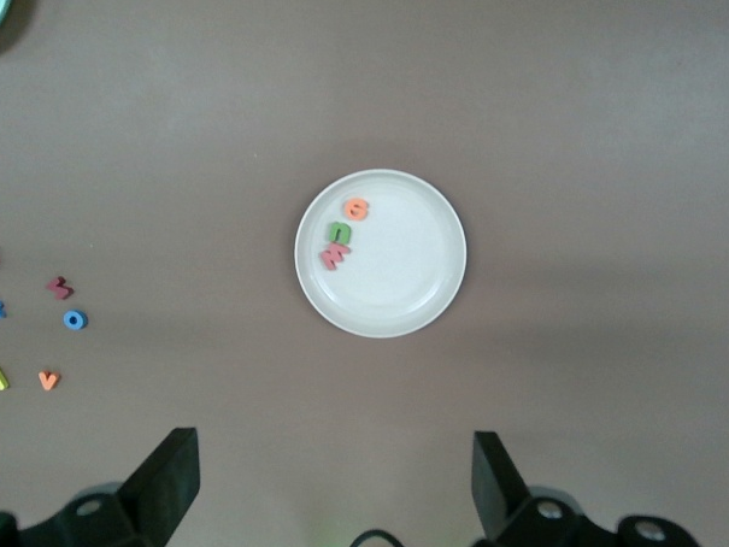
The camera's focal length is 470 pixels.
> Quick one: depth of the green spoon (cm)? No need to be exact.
I don't see any green spoon in this image.
